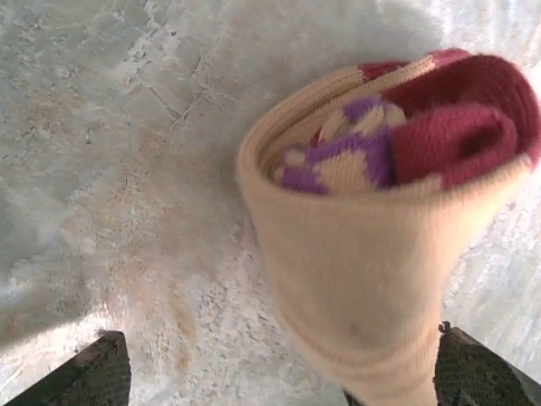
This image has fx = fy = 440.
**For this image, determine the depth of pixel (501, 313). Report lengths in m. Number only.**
0.254

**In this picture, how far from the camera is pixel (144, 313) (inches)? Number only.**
4.6

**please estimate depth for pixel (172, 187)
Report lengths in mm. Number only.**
112

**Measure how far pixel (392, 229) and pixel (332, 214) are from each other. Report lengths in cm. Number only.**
1.3

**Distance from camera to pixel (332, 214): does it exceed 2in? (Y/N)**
Y.

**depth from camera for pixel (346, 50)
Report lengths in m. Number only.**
0.133

